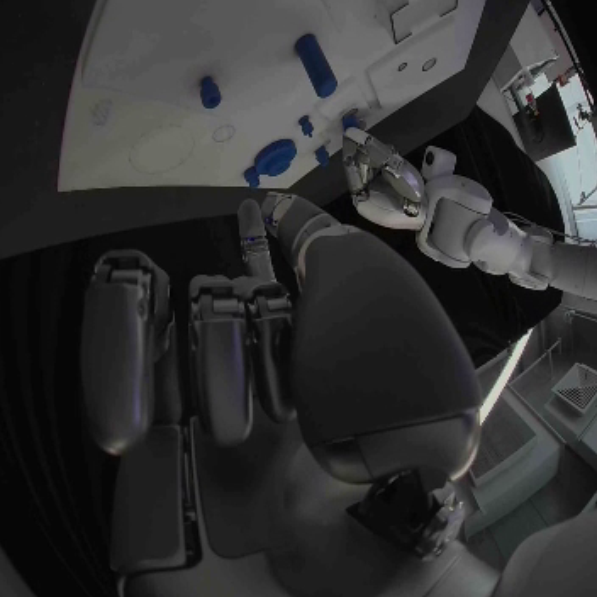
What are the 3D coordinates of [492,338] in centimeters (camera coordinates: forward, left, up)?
(100.7, -108.7, -22.4)

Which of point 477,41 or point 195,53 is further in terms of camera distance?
point 477,41

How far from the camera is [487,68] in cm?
24.0

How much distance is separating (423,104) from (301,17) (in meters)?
0.361

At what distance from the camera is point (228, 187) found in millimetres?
318

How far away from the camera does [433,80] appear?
0.237 metres

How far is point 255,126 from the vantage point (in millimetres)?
207

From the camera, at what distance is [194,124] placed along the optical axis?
0.162 m

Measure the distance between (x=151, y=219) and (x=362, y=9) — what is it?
1.074 ft

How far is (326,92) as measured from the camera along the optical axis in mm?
122

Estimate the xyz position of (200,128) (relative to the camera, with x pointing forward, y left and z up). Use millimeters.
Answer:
(169, 90, 120)

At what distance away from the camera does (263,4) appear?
7.9 cm

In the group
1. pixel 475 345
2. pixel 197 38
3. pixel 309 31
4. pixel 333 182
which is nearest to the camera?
pixel 197 38

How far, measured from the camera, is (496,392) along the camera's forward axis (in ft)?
4.157

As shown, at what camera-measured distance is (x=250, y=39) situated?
9.8 cm

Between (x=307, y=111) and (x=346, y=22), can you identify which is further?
(x=307, y=111)

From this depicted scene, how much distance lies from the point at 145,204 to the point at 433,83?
0.444 metres

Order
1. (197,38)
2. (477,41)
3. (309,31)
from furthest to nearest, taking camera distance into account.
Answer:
(477,41)
(309,31)
(197,38)

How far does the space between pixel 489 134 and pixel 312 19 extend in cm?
172.5

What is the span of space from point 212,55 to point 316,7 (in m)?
0.070

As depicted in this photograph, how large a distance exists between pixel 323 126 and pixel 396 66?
117 millimetres

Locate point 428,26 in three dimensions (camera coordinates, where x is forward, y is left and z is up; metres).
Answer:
(0.134, -0.131, 0.214)
